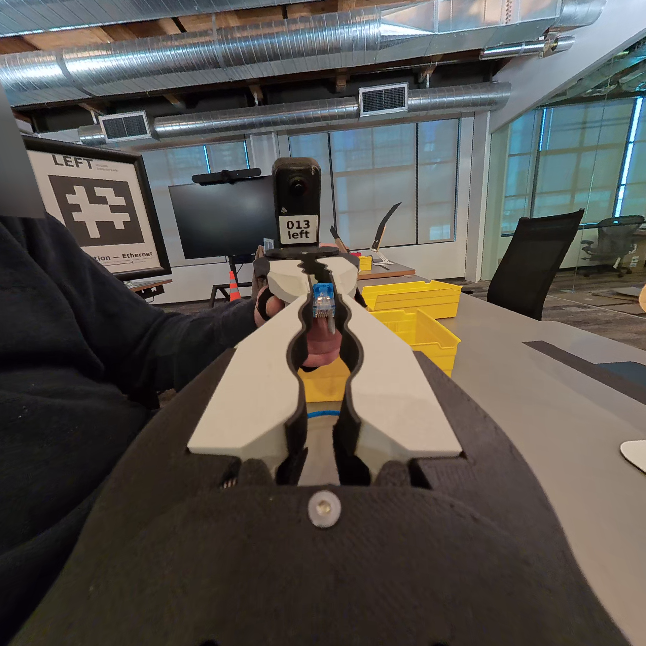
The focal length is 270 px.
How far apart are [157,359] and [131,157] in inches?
24.60

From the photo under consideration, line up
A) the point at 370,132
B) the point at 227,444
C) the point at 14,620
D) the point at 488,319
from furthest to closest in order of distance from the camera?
the point at 370,132
the point at 488,319
the point at 14,620
the point at 227,444

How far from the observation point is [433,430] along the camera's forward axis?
0.07 metres

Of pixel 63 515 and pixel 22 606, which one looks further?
pixel 63 515

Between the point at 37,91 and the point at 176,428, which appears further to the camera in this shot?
the point at 37,91

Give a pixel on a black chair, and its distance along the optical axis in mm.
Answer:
[531, 262], 1207 mm

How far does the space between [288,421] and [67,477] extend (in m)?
0.29

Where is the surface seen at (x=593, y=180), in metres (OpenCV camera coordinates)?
(4.593, -2.418, 4.610)

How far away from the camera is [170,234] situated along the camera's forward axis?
4790 millimetres

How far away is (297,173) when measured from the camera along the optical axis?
9.70 inches

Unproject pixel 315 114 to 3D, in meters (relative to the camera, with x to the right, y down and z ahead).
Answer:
(-0.104, -3.002, 3.904)

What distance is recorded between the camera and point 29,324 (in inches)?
10.13

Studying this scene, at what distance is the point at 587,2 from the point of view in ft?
8.34

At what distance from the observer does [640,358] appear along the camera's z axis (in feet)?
1.71

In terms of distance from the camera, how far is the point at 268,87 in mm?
3936

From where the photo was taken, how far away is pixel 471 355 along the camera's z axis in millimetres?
600

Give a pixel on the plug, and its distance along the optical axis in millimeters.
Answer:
(323, 304), 146 millimeters

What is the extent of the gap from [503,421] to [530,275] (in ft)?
3.57

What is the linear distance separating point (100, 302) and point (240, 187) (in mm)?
3766
